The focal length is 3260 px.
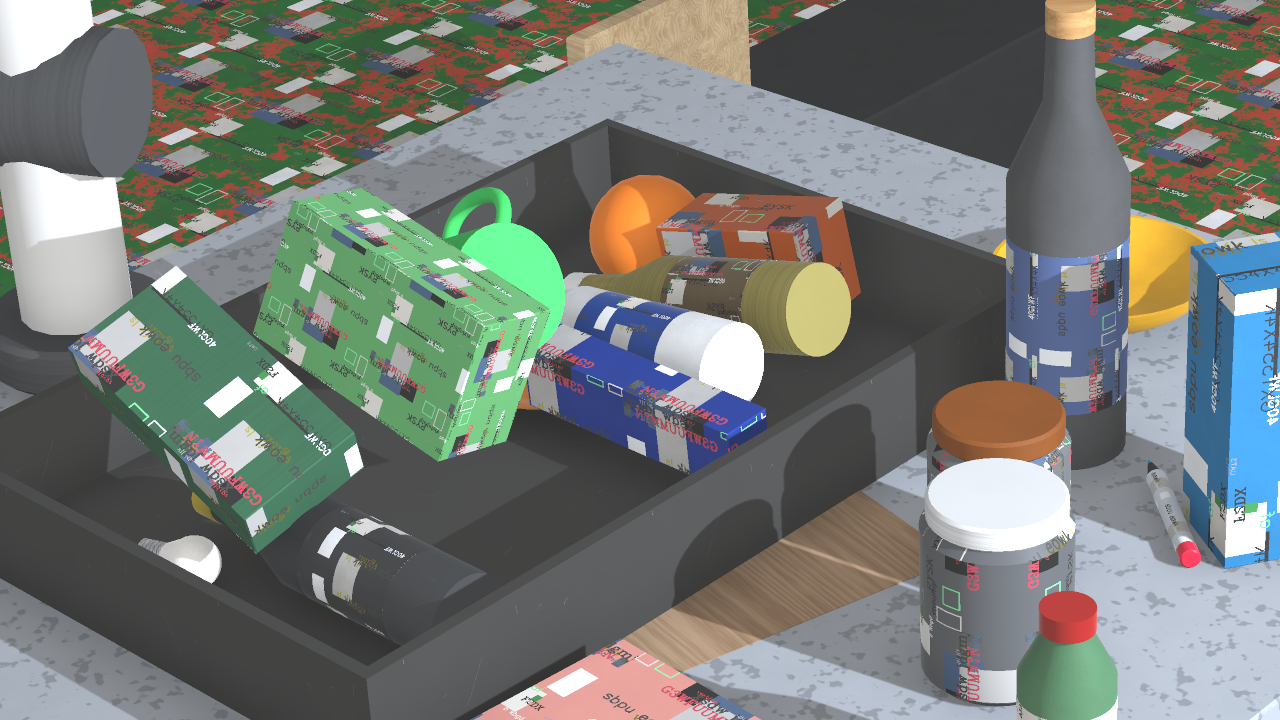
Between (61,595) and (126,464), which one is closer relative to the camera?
(61,595)

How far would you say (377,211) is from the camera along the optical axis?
2.04 metres

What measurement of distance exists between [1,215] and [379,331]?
262.0 centimetres

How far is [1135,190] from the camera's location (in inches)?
172.30

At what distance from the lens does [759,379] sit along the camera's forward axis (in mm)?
2079

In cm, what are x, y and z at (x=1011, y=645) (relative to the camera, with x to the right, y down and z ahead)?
(20.6, 15.8, 180.4)

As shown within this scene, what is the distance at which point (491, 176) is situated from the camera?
2.30 m

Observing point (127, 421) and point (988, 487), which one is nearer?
point (988, 487)

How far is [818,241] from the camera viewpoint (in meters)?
2.17

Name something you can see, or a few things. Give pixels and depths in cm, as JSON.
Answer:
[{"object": "bottle", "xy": [1071, 246], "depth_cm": 197.5}]

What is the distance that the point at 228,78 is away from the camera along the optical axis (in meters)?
4.87

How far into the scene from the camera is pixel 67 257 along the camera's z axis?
85.82 inches

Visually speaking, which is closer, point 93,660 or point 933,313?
point 93,660

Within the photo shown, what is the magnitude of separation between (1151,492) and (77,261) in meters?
0.73

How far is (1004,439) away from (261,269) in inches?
27.28

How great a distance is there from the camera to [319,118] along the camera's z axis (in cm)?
472.4

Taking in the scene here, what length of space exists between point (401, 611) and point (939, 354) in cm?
40.7

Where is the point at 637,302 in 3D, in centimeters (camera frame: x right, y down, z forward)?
(-0.2, -3.7, 210.3)
